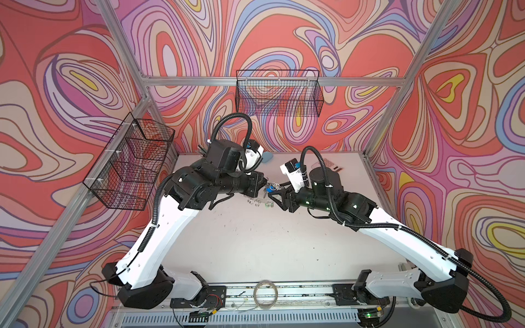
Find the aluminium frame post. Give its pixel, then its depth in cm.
(145, 78), 89.5 cm
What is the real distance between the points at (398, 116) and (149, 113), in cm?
125.9
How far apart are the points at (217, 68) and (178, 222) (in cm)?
77.1
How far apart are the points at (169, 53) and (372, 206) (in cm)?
95.8
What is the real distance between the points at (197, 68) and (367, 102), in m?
0.852
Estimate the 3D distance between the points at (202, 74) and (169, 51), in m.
0.152
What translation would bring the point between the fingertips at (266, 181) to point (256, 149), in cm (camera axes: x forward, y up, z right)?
-6.9, 9.1, -2.7
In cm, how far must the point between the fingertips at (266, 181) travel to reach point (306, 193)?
12.7
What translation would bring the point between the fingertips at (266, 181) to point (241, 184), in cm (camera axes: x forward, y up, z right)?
-11.5, -0.3, -6.2
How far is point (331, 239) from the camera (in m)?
0.894
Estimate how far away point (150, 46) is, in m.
0.829
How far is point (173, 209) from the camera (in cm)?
38.0
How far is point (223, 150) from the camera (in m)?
0.410
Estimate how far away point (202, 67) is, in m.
0.903
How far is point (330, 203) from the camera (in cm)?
48.2
